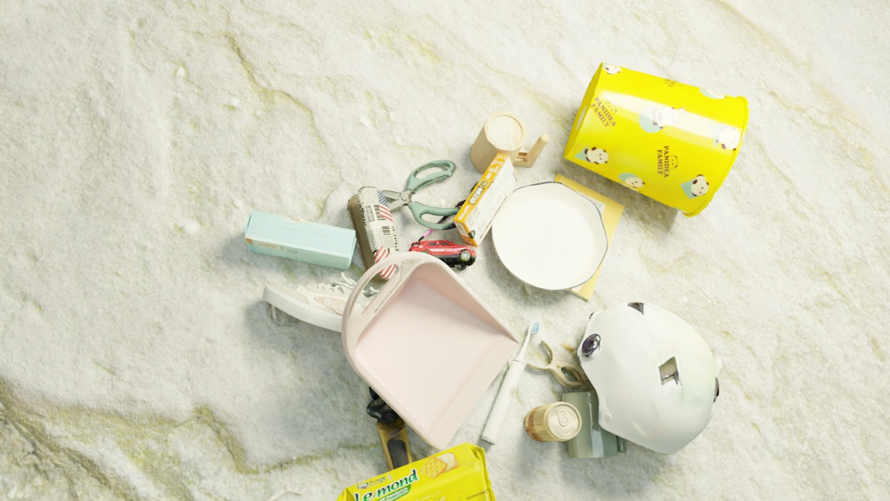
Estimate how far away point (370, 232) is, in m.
1.027
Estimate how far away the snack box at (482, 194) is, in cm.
110.0
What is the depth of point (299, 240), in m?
1.027
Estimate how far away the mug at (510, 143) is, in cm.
115.8
